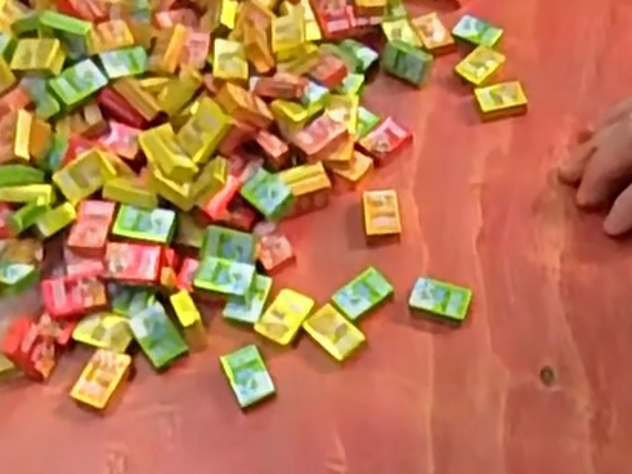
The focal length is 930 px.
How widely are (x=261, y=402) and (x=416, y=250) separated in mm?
105

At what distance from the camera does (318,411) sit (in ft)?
1.31

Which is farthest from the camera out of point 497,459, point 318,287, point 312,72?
point 312,72

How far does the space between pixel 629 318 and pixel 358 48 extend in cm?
20.5

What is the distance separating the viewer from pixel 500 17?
522 millimetres

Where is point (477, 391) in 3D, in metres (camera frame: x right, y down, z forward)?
(0.069, 0.066, 0.396)

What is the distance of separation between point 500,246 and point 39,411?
0.22 meters

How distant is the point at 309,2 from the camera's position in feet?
1.63

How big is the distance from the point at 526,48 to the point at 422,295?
0.17m

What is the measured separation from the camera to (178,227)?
440 millimetres

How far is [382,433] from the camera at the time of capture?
39.1 centimetres

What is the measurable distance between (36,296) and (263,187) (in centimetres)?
11.2

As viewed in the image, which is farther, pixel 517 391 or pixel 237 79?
pixel 237 79

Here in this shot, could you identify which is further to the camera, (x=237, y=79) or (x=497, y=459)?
(x=237, y=79)

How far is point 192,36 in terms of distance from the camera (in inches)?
18.81

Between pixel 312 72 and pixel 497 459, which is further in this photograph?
pixel 312 72

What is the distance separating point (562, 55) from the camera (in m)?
0.51

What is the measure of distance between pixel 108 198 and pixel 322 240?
10.3cm

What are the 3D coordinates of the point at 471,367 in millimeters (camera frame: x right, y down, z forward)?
(68, 57, 402)

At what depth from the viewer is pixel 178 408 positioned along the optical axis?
1.324 ft

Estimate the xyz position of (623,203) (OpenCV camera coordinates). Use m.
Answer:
(0.145, -0.016, 0.430)

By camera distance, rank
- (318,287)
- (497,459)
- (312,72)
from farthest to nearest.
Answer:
(312,72)
(318,287)
(497,459)

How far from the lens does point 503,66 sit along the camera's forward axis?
19.63 inches
